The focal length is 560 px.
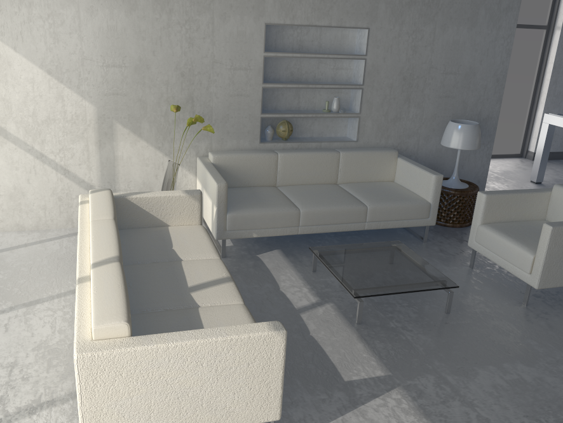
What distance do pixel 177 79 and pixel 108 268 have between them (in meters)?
2.41

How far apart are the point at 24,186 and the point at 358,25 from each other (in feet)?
9.99

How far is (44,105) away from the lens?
14.0ft

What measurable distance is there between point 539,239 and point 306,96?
2.39 meters

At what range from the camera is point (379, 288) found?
3504mm

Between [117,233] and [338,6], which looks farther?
[338,6]

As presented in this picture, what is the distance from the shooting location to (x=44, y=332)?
124 inches

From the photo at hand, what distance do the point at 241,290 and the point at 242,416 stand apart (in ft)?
5.00

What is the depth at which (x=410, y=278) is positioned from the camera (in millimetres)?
3659

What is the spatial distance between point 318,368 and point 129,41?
9.37 feet

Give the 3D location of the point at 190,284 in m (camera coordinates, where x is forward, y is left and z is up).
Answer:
(2.99, 0.48, -0.39)

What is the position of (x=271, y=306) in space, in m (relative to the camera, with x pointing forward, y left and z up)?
(3.59, 0.07, -0.61)

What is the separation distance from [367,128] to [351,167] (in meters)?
0.45

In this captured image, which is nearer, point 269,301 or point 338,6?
point 269,301

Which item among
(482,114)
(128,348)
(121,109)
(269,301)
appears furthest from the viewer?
(482,114)

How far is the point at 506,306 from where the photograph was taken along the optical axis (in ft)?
12.4

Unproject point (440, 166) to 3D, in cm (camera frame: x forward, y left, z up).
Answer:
(557, -156, 44)

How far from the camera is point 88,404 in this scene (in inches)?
80.5

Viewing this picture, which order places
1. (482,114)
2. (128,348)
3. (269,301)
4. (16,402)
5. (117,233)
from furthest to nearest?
(482,114)
(269,301)
(117,233)
(16,402)
(128,348)

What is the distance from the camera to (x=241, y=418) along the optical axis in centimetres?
229

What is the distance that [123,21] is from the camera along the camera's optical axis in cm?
425

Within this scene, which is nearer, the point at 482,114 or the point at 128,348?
the point at 128,348

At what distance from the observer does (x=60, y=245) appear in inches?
169
